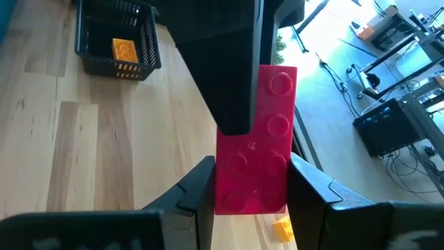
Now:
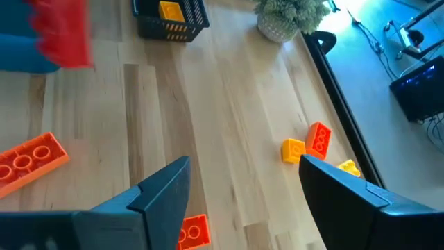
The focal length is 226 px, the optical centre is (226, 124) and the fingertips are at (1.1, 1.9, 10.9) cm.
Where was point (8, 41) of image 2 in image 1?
out of view
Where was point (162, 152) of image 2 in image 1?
[91, 202]
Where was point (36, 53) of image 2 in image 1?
out of view
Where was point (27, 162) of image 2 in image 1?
out of view
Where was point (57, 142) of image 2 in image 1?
out of view
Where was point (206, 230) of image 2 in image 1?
out of view
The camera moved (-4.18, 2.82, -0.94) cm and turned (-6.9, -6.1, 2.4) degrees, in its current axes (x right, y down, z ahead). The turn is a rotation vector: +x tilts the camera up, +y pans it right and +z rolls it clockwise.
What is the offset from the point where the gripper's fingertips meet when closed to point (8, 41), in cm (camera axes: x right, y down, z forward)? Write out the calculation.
In image 1: out of view, so can't triangulate
Estimated depth: about 21.4 cm
Right of the camera: about -20.9 cm
Down from the camera: about -8.0 cm
From the fingertips = (right, down, depth) - fingertips = (-20.9, -8.0, 21.4) - (1.1, 1.9, 10.9) = (-22.0, -9.9, 10.5) cm
Between the fingers? no
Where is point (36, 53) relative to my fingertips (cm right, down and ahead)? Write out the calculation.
In image 1: out of view, so can't triangulate
Estimated depth: about 23.8 cm
Right of the camera: about -20.3 cm
Down from the camera: about -7.6 cm
From the fingertips = (right, down, depth) - fingertips = (-20.3, -7.6, 23.8) - (1.1, 1.9, 10.9) = (-21.4, -9.5, 12.9) cm
Between the fingers? no
